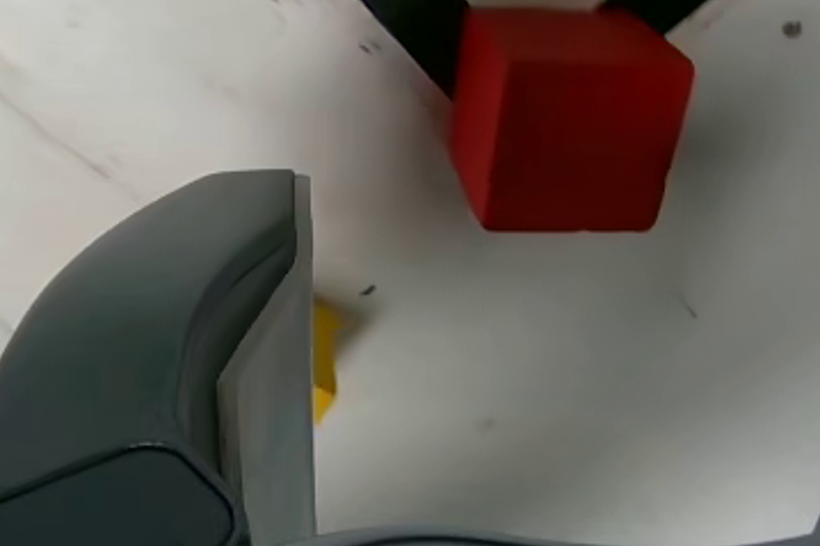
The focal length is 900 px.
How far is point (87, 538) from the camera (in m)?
0.070
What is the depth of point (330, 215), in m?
0.245
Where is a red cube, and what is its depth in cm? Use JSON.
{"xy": [572, 99], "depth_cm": 18.5}
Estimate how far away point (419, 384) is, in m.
0.279
